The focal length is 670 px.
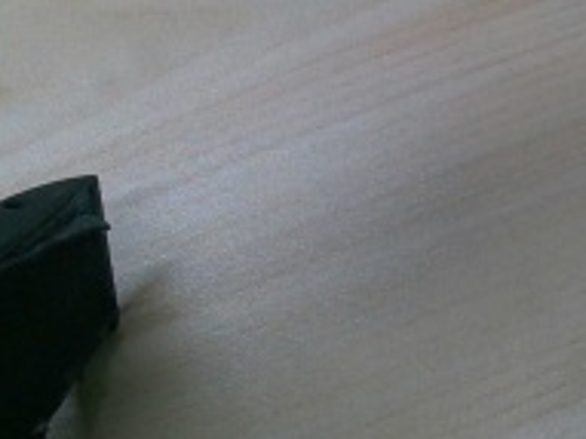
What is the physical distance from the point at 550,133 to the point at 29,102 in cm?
9.0

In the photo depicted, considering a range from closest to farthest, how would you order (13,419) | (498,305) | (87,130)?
1. (13,419)
2. (498,305)
3. (87,130)

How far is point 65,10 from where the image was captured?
129mm

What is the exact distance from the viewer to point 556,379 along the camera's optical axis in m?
0.09

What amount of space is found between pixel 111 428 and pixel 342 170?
0.05 meters

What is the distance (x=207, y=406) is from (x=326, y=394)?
17 millimetres

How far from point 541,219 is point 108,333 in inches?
2.64

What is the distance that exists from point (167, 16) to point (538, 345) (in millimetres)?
87

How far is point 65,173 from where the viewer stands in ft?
0.38

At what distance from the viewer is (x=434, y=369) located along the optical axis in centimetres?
9.6

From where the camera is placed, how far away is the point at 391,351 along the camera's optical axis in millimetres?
98

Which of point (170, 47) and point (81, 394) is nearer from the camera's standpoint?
point (81, 394)

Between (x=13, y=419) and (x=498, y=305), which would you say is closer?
(x=13, y=419)

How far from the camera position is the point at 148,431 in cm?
9.8

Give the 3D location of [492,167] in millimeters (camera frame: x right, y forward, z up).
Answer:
(33, 107, 9)

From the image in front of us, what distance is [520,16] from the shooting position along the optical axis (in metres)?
0.12

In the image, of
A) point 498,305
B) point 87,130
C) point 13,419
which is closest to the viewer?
point 13,419

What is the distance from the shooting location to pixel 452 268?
10.1cm

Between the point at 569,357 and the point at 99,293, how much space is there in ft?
0.21

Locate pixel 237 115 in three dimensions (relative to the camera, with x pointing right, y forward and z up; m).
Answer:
(-0.009, 0.116, 0.018)

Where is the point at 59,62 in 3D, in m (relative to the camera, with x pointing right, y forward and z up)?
(-0.042, 0.125, 0.028)

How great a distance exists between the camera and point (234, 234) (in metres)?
0.11

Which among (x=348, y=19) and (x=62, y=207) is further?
(x=348, y=19)
